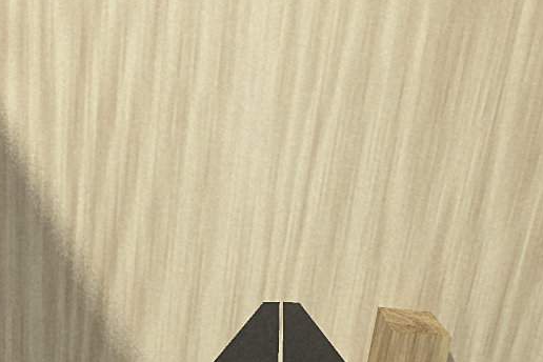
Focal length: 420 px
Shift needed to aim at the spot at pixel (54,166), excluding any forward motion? left by 0.114 meters, up by 0.025 meters
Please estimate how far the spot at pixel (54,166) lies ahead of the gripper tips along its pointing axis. 0.098 meters
